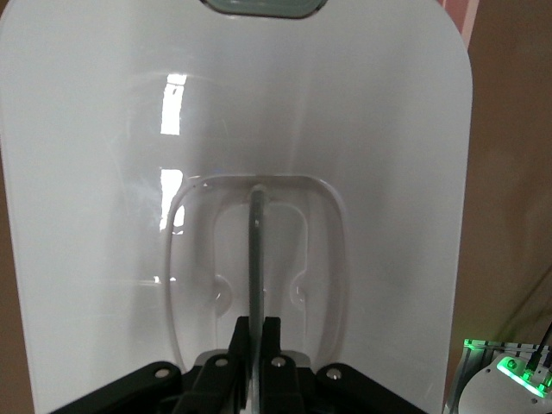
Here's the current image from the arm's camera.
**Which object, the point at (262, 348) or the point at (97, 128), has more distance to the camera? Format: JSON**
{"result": "point at (97, 128)"}

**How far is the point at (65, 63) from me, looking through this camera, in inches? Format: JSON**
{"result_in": 7.1}

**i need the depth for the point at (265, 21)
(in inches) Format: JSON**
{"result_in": 7.6}

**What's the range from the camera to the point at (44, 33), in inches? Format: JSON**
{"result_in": 6.9}

